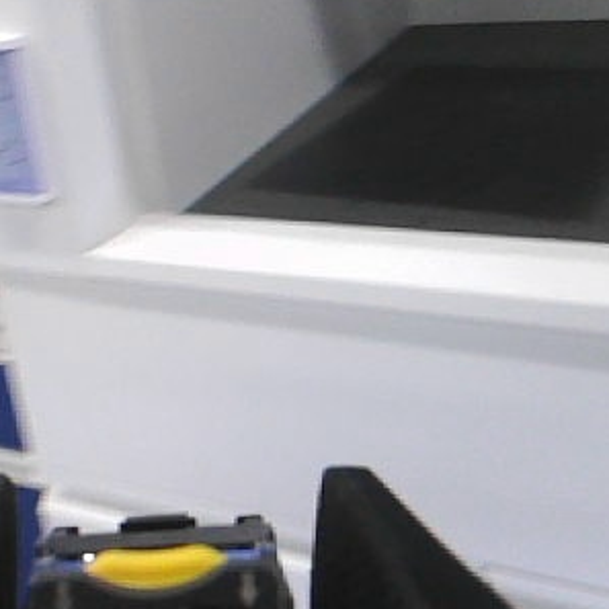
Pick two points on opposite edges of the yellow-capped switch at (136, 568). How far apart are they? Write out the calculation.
Physical size ~ 1.5 cm
Opposite edges: (87, 571), (222, 564)
Apparent size = sqrt((222 - 87)**2 + (571 - 564)**2) = 135 px
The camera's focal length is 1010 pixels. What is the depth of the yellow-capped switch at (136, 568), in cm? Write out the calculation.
Depth = focal length * physical size / apparent size = 1010 * 1.5 / 135 = 11.2 cm
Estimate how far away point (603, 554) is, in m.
0.634
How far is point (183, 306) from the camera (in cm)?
70.0
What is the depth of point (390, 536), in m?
0.099
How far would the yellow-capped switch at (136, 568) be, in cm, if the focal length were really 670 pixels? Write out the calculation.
Depth = focal length * physical size / apparent size = 670 * 1.5 / 135 = 7.4 cm
